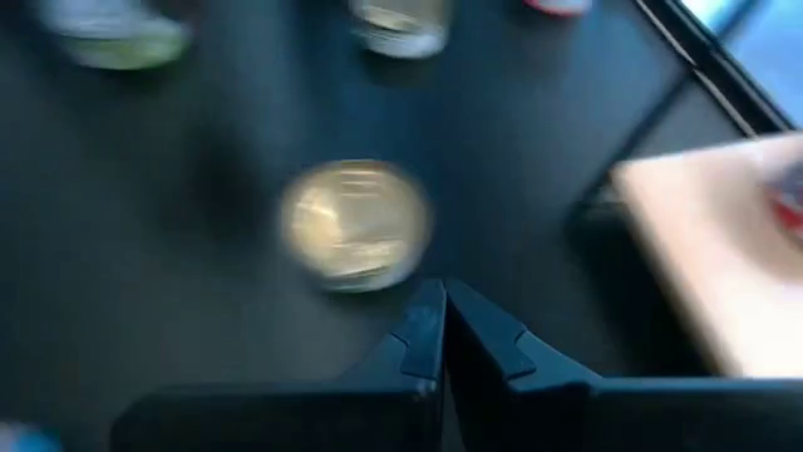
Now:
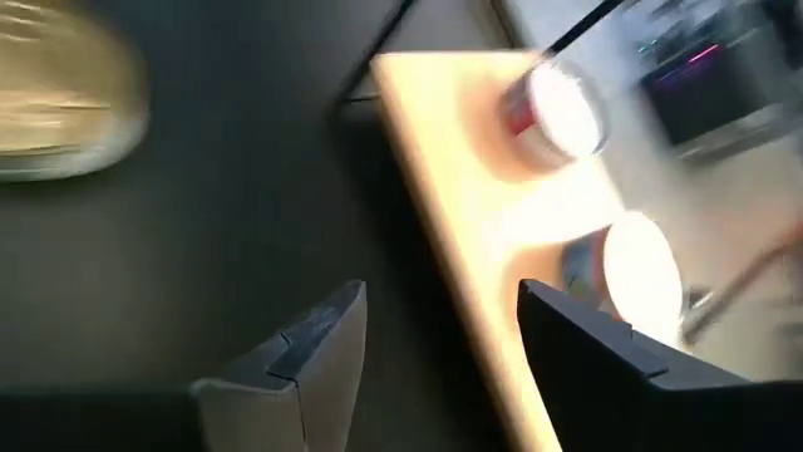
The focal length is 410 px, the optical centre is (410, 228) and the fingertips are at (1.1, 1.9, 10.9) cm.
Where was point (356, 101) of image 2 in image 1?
[594, 206]
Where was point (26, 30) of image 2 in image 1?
[359, 189]
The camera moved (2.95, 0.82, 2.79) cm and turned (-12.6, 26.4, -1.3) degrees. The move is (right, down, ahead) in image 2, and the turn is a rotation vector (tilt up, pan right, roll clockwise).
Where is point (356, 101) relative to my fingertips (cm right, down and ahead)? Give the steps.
Same point in image 1: (594, 206)
Lens distortion: small
Corrected for the turn = (594, 206) rotated by (12.6, -26.4, 1.3) degrees = (397, 120)
Parallax in x = 397 - 356 = 41 px
Pixels from centre = 397 - 410 = -13 px
Depth = (focal length · move right - pixels from centre · move ahead) / parallax = (410 · 2.95 - (-13) · 2.79) / 41 = (1209.5 - (-36.27)) / 41 = 1245.77 / 41 = 30.4 cm
Right of the camera = (x - centre x) · depth / focal length = (356 - 410) · 30.4 / 410 = -4.0 cm
Down from the camera = (y - centre y) · depth / focal length = (101 - 228) · 30.4 / 410 = -9.4 cm
From the fingertips = (right, down, depth) - fingertips = (-4.0, -9.4, 30.4) - (1.1, 1.9, 10.9) = (-5.1, -11.3, 19.5) cm
Is that point where the fingertips would close? no
